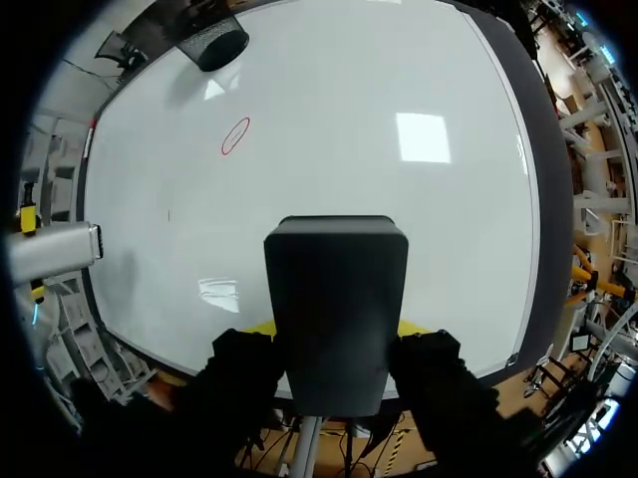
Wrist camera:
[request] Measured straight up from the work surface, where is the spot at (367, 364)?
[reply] The spot at (367, 364) is 10.7 centimetres above the work surface.
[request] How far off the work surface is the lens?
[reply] The camera is 18.5 centimetres above the work surface.
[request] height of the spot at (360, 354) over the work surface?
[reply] Measured up from the work surface, the spot at (360, 354) is at 10.8 centimetres.
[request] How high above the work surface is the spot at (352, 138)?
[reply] The spot at (352, 138) is 0.0 centimetres above the work surface.
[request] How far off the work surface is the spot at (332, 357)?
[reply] The spot at (332, 357) is 10.9 centimetres above the work surface.
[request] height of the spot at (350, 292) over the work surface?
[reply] The spot at (350, 292) is 11.3 centimetres above the work surface.
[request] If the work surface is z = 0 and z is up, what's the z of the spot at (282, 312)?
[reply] The spot at (282, 312) is 11.3 centimetres above the work surface.
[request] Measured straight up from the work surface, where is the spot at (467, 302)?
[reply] Measured up from the work surface, the spot at (467, 302) is at 0.0 centimetres.
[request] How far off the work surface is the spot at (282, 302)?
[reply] Relative to the work surface, the height of the spot at (282, 302) is 11.4 centimetres.
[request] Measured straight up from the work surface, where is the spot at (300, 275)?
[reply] The spot at (300, 275) is 11.5 centimetres above the work surface.
